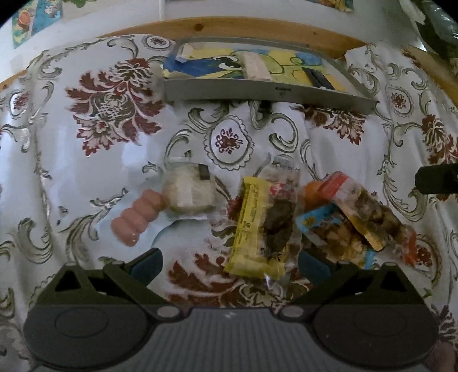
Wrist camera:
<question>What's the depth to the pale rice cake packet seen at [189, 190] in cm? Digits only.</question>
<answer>19.2</answer>
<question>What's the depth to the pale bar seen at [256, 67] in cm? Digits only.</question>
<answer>29.6</answer>
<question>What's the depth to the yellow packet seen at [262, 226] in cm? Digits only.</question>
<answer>19.4</answer>
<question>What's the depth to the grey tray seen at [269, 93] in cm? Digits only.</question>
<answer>27.5</answer>
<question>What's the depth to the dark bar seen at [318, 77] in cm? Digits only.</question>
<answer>34.7</answer>
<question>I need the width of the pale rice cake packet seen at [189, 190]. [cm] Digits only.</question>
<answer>5.1</answer>
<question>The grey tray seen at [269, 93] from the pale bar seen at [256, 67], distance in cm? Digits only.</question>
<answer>6.6</answer>
